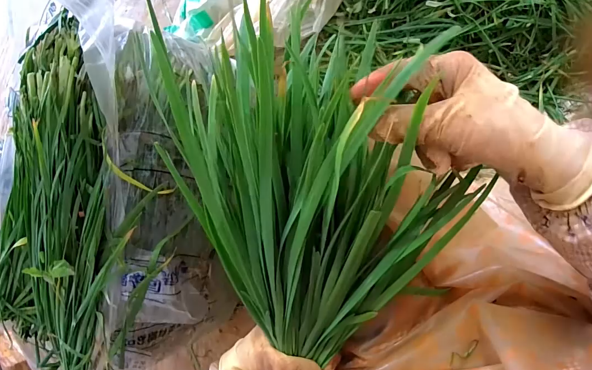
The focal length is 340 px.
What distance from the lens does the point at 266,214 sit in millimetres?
243

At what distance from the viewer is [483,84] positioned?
0.17 metres

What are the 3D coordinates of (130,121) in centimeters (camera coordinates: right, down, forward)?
(-18.4, -7.0, 33.7)

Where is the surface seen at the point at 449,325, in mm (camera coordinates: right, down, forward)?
(124, 118, 245)

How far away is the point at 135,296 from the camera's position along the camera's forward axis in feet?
1.17

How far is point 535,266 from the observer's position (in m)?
0.30

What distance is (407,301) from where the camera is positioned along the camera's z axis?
0.29 m

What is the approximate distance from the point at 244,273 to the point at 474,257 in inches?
9.54

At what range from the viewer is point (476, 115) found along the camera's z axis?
6.62 inches

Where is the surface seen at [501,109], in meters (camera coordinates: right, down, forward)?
(0.113, -0.045, 0.162)

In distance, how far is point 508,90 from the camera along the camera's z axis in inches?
6.57

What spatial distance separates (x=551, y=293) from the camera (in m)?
0.24

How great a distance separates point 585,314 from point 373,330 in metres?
0.21

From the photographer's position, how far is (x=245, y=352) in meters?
0.31
